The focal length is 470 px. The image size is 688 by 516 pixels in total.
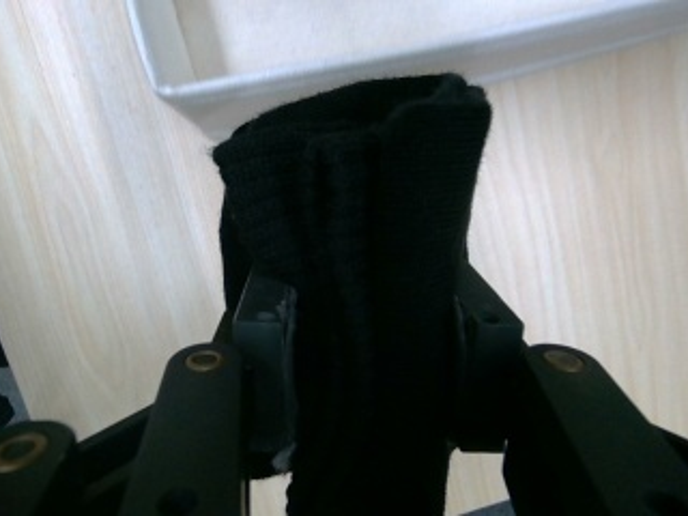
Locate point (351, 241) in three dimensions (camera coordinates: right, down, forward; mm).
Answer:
(1, -3, 78)

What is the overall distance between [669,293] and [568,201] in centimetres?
10.8

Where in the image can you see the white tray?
[183,65]

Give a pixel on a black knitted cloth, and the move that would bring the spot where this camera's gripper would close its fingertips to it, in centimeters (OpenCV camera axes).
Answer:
[357, 259], offset (0.0, -0.6, -3.4)

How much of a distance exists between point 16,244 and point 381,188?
0.293 m

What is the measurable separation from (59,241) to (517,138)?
0.304 metres

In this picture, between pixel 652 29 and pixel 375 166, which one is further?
pixel 652 29

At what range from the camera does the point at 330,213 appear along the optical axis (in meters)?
0.079

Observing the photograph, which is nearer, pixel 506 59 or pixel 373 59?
pixel 373 59

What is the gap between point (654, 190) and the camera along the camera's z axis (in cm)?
33.8

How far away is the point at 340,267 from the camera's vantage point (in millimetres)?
79

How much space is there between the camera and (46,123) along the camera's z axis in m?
0.272

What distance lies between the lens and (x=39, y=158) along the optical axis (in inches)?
10.79

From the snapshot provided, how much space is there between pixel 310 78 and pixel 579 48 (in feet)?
0.585

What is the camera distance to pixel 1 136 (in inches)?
10.58

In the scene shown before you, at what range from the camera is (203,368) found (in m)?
0.068

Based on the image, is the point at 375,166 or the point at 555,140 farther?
the point at 555,140

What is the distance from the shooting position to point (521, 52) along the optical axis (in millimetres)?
245

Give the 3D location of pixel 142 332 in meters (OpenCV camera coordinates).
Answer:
(-0.132, 0.049, 0.300)
